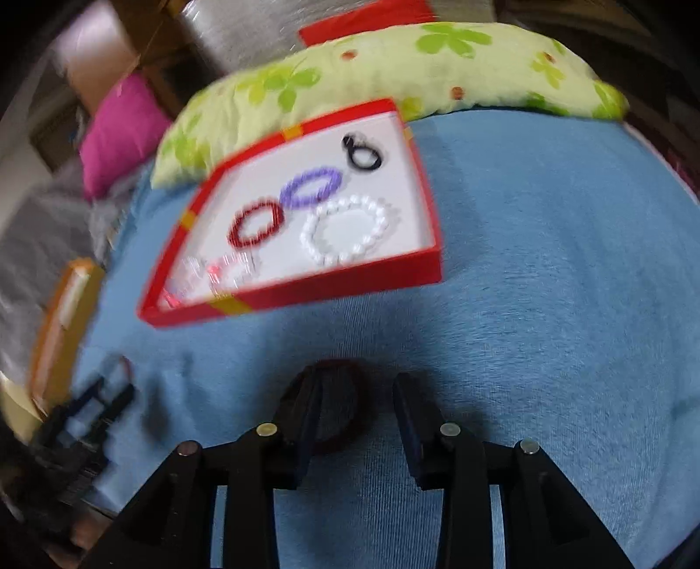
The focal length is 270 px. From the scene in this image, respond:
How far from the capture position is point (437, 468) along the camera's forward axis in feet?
0.219

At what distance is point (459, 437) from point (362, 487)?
0.065 metres

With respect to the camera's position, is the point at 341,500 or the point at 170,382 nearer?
the point at 341,500

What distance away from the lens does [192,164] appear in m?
0.335

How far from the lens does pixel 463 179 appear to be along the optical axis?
189 mm

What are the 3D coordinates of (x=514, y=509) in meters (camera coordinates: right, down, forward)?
(0.045, 0.057, 0.050)

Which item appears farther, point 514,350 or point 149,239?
point 149,239

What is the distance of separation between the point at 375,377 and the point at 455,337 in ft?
0.151

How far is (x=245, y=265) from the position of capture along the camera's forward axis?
8.21 inches

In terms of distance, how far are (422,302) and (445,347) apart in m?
0.030

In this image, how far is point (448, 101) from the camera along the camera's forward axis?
0.242 metres

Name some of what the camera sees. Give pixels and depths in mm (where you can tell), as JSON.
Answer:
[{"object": "box", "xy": [332, 293], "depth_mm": 160}, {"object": "dark red ring", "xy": [345, 402]}]

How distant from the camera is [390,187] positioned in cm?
20.0

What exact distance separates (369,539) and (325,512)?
0.087 ft

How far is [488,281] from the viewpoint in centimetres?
14.0

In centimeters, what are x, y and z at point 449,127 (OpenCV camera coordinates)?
(10.8, -20.6, 24.0)

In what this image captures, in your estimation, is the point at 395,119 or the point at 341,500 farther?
the point at 395,119

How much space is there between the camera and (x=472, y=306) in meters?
0.136
